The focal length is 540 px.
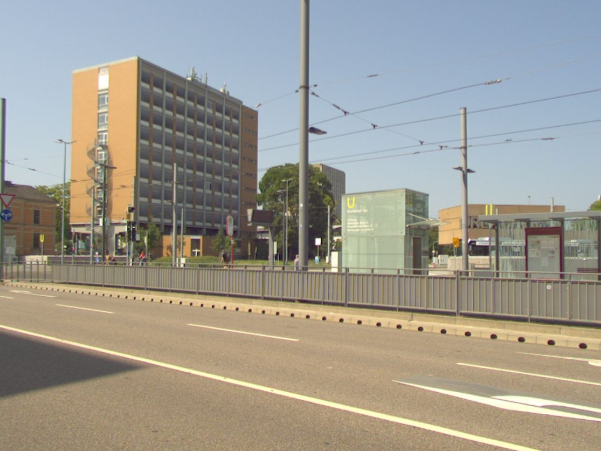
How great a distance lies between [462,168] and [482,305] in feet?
40.7

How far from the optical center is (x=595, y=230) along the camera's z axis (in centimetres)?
1925

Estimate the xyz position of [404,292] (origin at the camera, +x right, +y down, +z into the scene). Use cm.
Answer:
(230, 144, 1185)

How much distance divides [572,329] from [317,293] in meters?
5.88

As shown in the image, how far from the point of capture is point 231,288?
1552 cm

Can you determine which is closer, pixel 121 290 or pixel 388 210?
pixel 121 290

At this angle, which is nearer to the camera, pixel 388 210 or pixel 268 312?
pixel 268 312

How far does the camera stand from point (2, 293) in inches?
803

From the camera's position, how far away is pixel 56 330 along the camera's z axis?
391 inches

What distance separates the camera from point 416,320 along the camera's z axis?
11517mm

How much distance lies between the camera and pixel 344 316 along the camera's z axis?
12.7 metres

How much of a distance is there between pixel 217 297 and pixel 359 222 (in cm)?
1120

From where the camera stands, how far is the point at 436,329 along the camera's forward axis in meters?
10.7

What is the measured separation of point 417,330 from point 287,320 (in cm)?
333

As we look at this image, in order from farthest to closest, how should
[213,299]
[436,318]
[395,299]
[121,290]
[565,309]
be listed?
[121,290], [213,299], [395,299], [436,318], [565,309]

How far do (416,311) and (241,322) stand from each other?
3.98 metres

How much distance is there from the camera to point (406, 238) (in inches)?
969

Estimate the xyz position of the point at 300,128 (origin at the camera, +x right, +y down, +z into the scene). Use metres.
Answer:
(0.00, -2.50, 14.28)

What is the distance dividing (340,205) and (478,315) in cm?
1614

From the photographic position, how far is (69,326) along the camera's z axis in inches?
417

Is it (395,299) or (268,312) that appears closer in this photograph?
(395,299)

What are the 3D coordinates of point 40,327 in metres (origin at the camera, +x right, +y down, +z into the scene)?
(-5.06, 1.93, 10.35)

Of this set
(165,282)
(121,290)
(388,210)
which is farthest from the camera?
(388,210)
